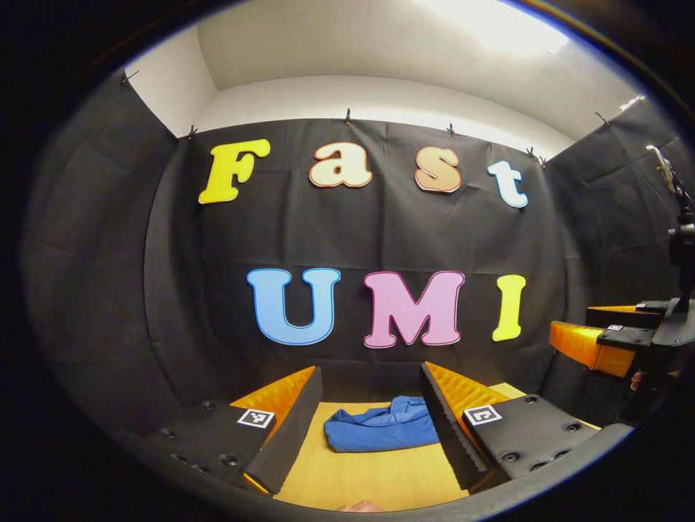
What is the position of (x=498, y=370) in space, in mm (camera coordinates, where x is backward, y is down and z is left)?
(-735, 539, -640)

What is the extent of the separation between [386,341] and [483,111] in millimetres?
1400

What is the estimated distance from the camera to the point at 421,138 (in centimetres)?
86.6

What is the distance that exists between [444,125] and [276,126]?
816 millimetres

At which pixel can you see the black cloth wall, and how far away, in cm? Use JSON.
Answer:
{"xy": [368, 240], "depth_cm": 81.6}

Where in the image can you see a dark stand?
(683, 246)

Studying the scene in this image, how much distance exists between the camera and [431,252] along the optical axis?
774 mm

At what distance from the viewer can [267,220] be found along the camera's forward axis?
0.815m

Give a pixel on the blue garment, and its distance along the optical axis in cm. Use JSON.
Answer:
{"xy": [381, 428], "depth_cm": 56.9}

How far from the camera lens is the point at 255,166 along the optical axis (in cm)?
84.8

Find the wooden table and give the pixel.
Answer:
(368, 483)

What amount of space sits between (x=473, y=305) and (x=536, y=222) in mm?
522

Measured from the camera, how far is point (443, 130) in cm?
85.3

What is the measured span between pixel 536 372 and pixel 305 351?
1.102 m

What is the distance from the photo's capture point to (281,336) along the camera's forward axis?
2.536 ft

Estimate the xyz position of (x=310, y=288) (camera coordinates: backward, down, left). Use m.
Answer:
(-0.790, 0.109, 0.130)

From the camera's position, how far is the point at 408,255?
0.785 metres

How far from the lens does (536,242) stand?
2.453 feet
